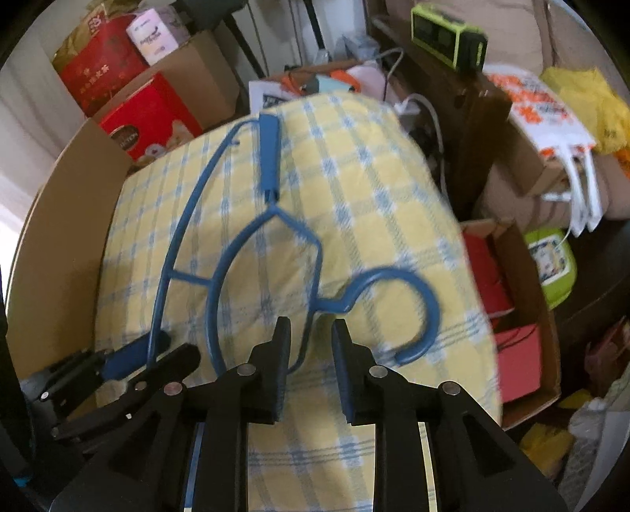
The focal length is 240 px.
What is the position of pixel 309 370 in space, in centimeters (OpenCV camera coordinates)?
(0.0, 6.1, 12.6)

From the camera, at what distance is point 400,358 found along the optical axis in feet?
0.374

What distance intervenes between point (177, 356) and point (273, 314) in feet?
0.212

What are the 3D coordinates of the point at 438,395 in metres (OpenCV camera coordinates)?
(0.041, 0.043, 0.061)

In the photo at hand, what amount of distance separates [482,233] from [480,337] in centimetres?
34.6

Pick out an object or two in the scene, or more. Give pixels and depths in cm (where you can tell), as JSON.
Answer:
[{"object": "hook", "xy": [427, 299], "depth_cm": 12.2}, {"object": "hanger", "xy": [315, 272]}]

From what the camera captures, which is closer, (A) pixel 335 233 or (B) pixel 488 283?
(A) pixel 335 233

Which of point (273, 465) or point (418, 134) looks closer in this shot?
point (273, 465)

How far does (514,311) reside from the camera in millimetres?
339

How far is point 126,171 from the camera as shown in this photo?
0.268 meters

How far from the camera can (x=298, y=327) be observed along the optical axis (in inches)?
5.35

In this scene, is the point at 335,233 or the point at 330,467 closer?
the point at 330,467

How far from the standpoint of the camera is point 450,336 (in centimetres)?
11.3

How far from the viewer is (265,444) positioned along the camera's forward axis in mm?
112

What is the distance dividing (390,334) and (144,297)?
195 millimetres

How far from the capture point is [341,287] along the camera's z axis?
13.9cm

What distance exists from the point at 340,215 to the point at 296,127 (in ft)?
0.365

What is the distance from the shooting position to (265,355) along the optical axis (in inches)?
3.39
